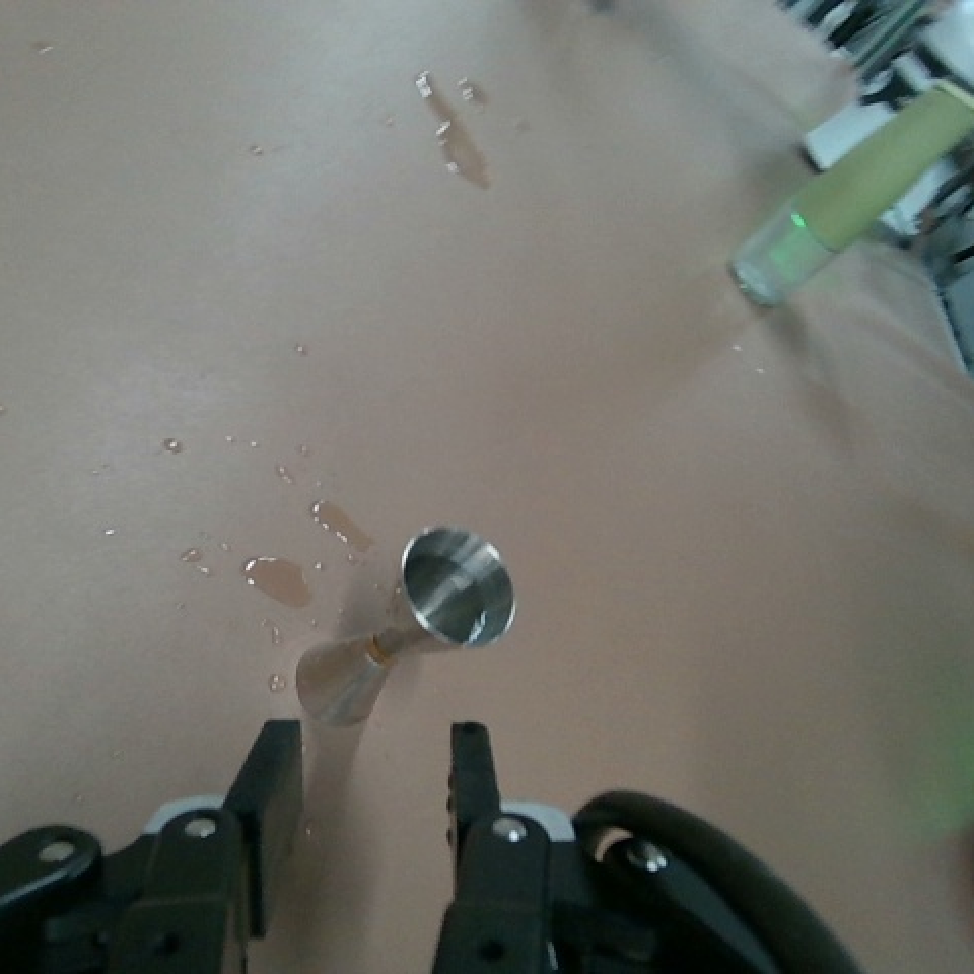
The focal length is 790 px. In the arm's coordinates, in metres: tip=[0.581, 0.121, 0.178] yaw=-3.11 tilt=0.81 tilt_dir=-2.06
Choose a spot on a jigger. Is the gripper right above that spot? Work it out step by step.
Jigger: pixel (451, 603)
Going straight down, the gripper lands at: (181, 899)
Offset right in the picture ≈ 0.066 m
Offset up in the picture ≈ 0.093 m
Picture right, in the arm's axes = (cos(yaw), sin(yaw)) = (cos(-3.11), sin(-3.11)) = (-1.000, -0.032)
Picture up, in the arm's axes = (-sin(yaw), cos(yaw)) = (0.032, -1.000)
Move = offset right * picture right + offset up * picture up = 0.066 * (-1.000, -0.032) + 0.093 * (0.032, -1.000) = (-0.063, -0.095) m
New position = tip + move = (0.581, 0.121) + (-0.063, -0.095) = (0.518, 0.026) m
Distance to move = sqrt((-0.063)^2 + (-0.095)^2) = 0.114 m
Lined up (within 0.02 m)? 0.114 >= 0.02, so no
